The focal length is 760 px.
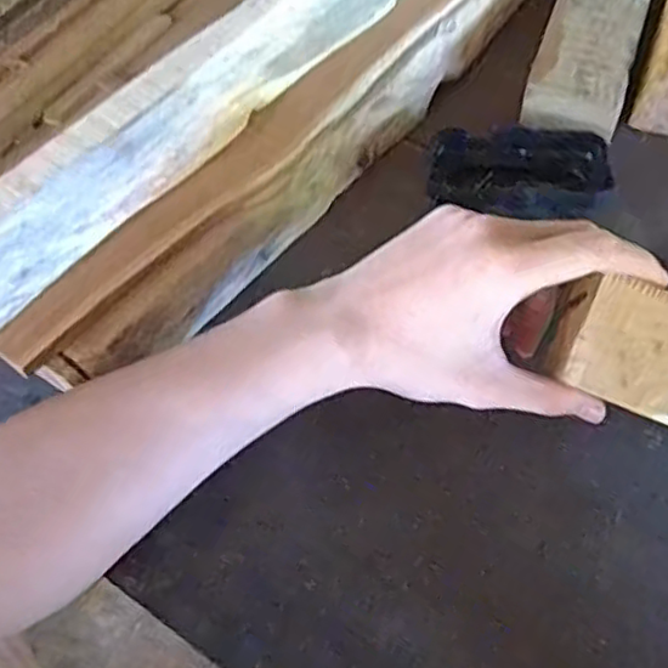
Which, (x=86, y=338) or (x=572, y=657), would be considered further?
(x=86, y=338)

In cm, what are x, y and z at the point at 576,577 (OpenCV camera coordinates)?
(11.6, 11.6, 35.5)

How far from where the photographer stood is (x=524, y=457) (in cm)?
38.1

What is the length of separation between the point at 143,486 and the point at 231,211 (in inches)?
6.32

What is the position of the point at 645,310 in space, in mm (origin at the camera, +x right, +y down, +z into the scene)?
(141, -10, 339)

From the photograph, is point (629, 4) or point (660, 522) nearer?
point (660, 522)

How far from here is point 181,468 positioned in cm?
34.8

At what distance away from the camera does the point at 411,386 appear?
0.342 meters

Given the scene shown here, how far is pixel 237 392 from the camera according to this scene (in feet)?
1.109

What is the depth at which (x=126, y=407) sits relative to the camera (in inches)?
13.44

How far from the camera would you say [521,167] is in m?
0.474

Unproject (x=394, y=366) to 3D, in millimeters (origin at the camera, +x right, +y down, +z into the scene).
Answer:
(27, 15, 339)

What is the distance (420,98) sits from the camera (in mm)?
495

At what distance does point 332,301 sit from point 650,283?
0.472 ft

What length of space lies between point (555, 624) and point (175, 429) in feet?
0.648

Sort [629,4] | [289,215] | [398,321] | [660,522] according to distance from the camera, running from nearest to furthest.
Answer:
[398,321] < [660,522] < [289,215] < [629,4]

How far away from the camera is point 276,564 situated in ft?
1.204

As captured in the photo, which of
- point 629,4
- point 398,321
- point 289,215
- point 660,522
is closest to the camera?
point 398,321

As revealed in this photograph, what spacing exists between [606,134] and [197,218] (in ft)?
0.854

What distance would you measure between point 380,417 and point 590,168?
0.210 meters

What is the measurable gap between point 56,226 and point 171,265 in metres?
0.061

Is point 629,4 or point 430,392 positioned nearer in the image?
point 430,392

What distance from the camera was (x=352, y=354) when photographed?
0.338 metres
